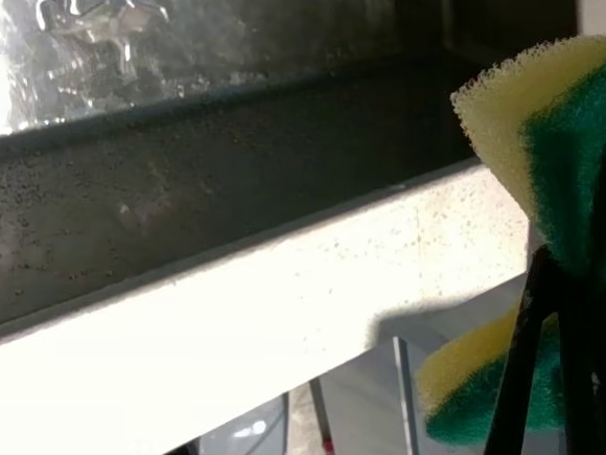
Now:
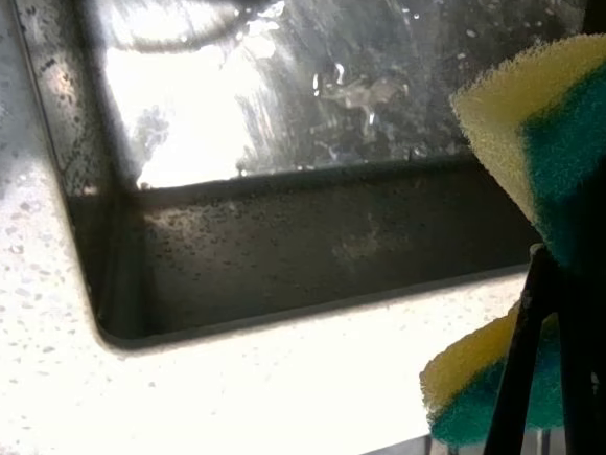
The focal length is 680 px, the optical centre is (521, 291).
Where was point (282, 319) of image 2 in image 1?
[41, 320]
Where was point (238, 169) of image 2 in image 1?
out of view
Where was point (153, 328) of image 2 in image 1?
out of view
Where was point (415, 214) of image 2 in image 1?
[200, 164]
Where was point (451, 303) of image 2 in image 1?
[252, 266]
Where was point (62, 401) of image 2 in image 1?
out of view
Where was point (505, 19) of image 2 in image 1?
out of view
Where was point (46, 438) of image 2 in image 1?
out of view
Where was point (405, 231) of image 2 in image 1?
[189, 186]
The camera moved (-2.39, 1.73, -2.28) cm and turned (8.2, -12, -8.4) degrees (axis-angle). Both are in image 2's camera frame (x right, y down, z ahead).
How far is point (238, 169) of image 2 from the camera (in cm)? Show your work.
In image 1: out of view, so can't triangulate
Depth by eye ≈ 52.3 cm
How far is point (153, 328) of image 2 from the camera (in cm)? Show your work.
In image 1: out of view, so can't triangulate
Depth by eye ≈ 34.5 cm
